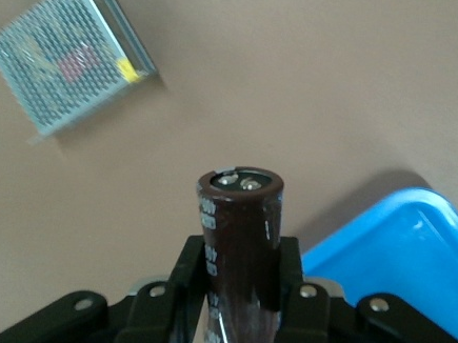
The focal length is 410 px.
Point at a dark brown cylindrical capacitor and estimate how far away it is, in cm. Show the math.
Pixel: (239, 274)
Endpoints: (205, 264), (280, 264)
Size in pixels = 280 - 205 = 75 px
Actual size ~ 2.6 cm
Depth = focal length * actual size / size in pixels = 410 * 2.6 / 75 = 14.2 cm
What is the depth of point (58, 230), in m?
0.419
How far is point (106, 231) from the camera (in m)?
0.413
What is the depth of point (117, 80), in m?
0.351
